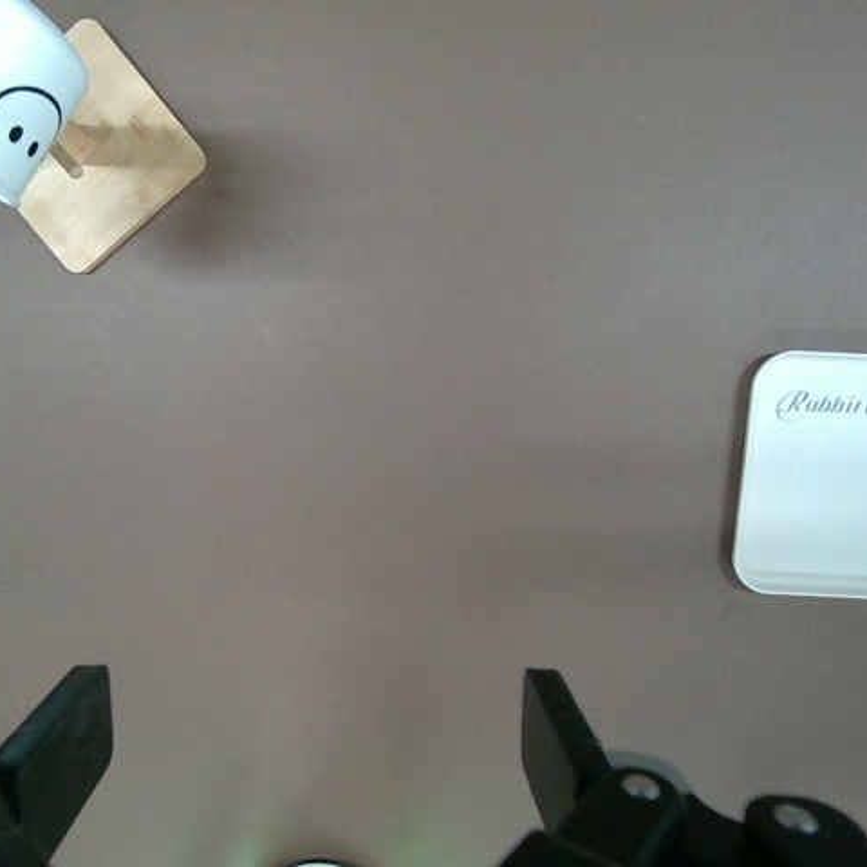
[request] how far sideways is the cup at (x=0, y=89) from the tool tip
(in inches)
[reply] 6.6 inches left.
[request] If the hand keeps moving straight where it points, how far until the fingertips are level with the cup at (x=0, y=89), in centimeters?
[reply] Roughly 19.8 centimeters.
